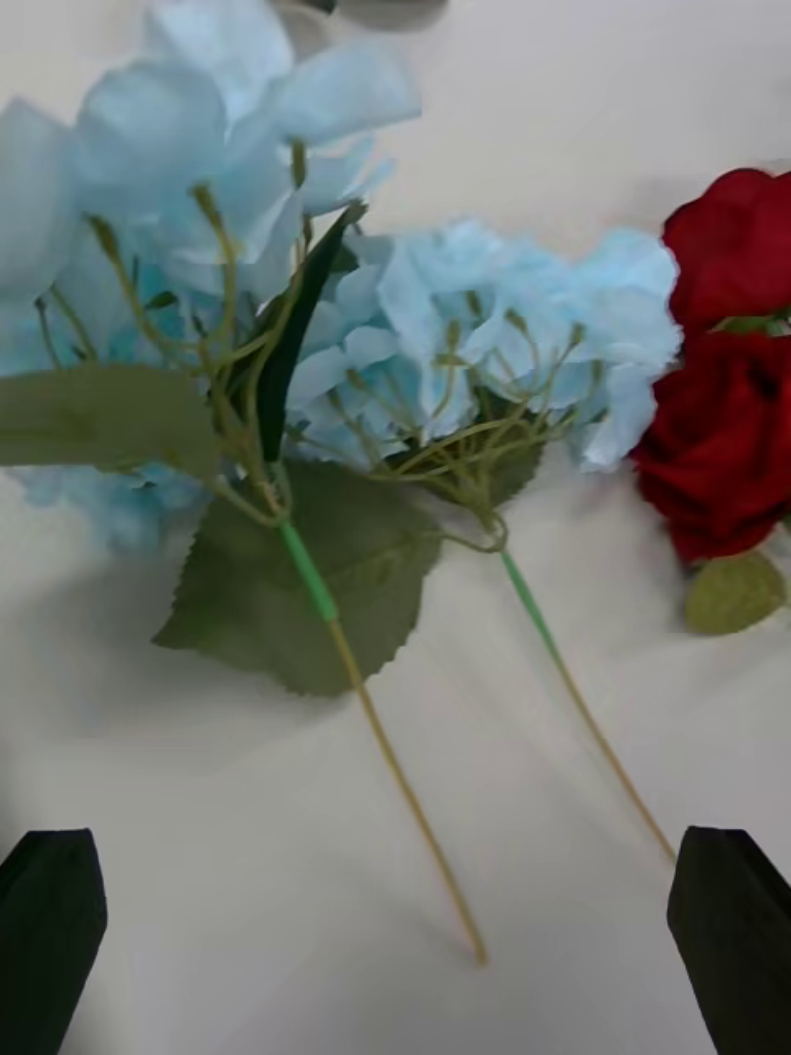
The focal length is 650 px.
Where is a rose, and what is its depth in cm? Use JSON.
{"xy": [717, 452], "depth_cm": 25.0}
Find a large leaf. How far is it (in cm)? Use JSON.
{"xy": [238, 590], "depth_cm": 20.8}
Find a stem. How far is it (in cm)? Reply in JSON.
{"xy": [523, 590], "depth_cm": 26.8}
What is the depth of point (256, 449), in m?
0.182
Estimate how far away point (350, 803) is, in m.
0.230
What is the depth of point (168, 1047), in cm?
19.8
